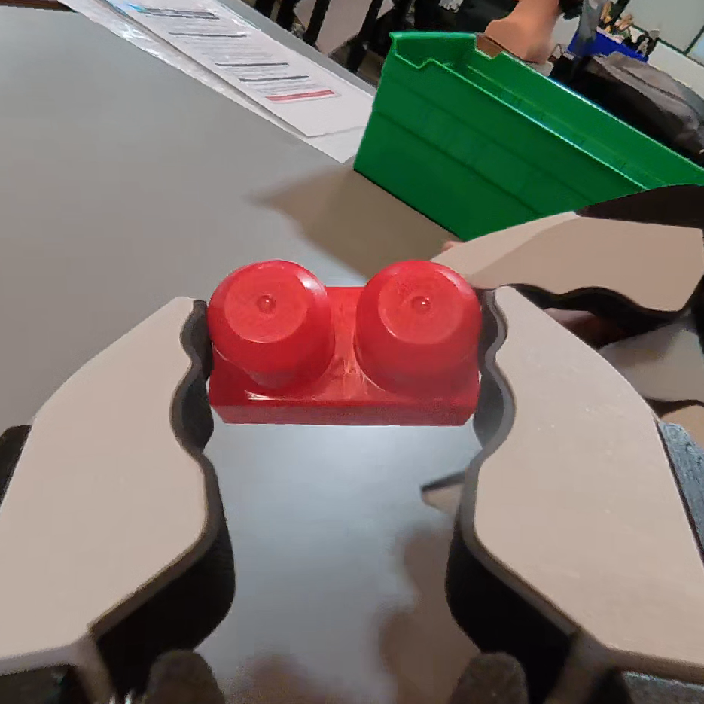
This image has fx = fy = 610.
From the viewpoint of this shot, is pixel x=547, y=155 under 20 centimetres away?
no
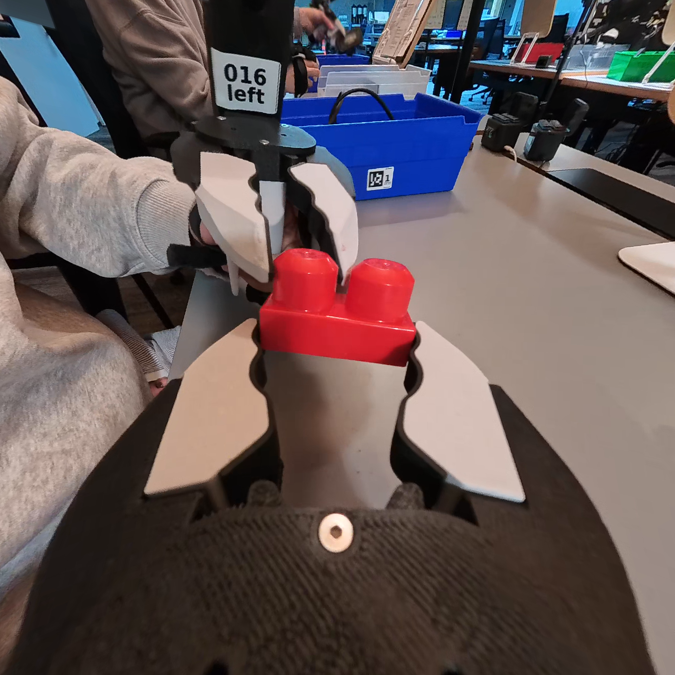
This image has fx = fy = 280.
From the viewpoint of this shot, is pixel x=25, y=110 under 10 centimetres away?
no
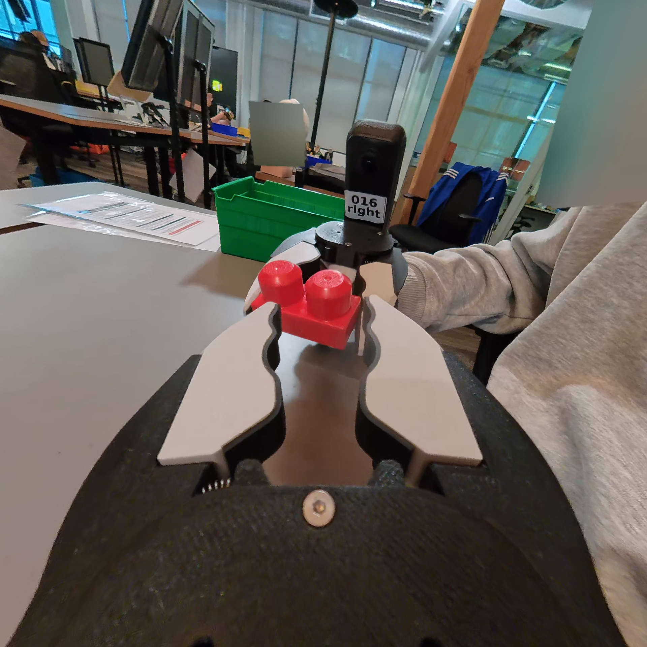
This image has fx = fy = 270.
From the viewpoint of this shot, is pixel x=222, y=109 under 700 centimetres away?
yes
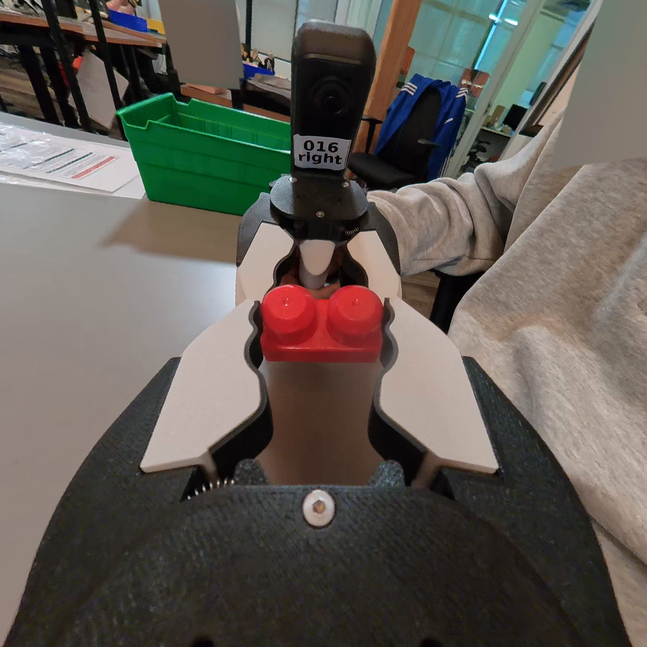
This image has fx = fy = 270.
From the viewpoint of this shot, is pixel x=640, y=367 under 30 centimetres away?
yes
